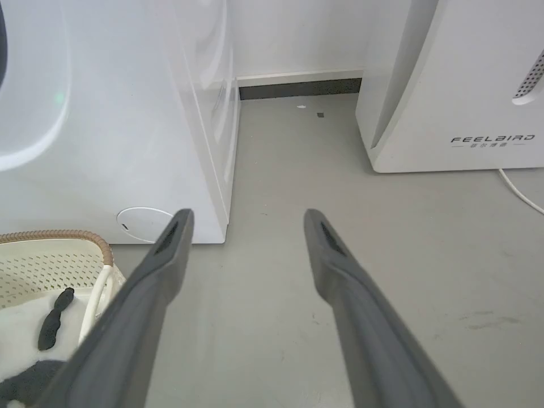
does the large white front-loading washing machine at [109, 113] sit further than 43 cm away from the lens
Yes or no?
No

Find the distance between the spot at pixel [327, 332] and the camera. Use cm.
Depth: 43 cm.

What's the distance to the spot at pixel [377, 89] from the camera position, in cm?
It's about 54 cm away.

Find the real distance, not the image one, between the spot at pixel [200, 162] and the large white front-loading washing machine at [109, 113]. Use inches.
Close to 4 in.

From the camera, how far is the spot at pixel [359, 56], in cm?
That's 74 cm.

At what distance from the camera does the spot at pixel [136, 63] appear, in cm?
It's roughly 24 cm from the lens.

